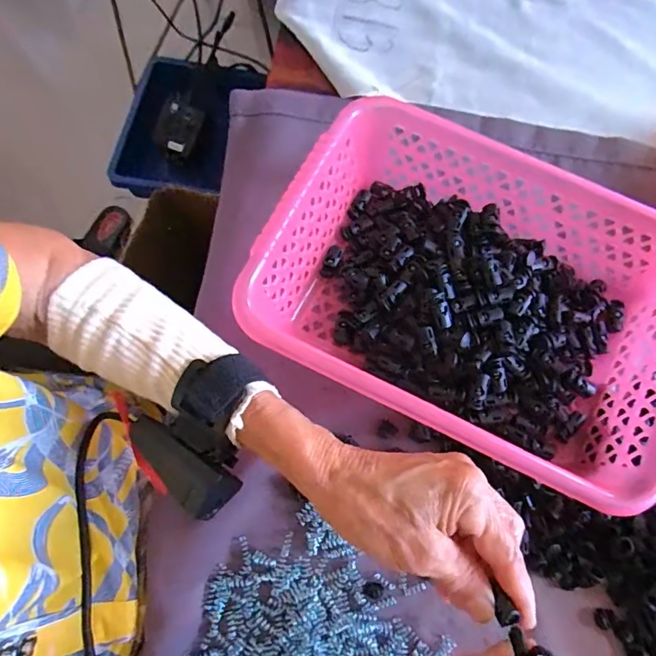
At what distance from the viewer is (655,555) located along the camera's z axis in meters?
0.303

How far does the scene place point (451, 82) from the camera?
476mm

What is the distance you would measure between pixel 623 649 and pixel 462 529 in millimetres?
219

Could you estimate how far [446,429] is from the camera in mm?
293

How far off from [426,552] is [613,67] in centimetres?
53.1

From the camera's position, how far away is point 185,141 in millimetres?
781

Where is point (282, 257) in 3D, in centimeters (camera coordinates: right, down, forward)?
(-3.3, -5.1, 34.7)

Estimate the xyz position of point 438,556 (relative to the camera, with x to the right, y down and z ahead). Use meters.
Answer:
(0.053, 0.109, 0.211)

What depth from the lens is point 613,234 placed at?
35.8 cm

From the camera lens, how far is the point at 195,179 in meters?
0.779

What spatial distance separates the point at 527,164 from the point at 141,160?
645 millimetres

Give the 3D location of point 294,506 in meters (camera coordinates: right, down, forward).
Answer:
(-0.025, 0.136, 0.342)

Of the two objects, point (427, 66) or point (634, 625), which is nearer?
point (634, 625)

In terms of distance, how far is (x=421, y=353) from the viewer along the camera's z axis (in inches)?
13.82

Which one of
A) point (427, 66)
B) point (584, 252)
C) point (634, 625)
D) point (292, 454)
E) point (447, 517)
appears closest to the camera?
point (447, 517)

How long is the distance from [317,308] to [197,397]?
0.171 meters

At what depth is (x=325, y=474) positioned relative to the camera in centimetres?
22.9

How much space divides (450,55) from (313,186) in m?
0.256

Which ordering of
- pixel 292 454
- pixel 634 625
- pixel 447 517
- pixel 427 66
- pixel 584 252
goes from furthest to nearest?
pixel 427 66, pixel 584 252, pixel 634 625, pixel 292 454, pixel 447 517

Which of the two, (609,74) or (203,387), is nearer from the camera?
(203,387)

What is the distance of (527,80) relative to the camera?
1.590ft

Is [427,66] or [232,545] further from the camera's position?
[427,66]
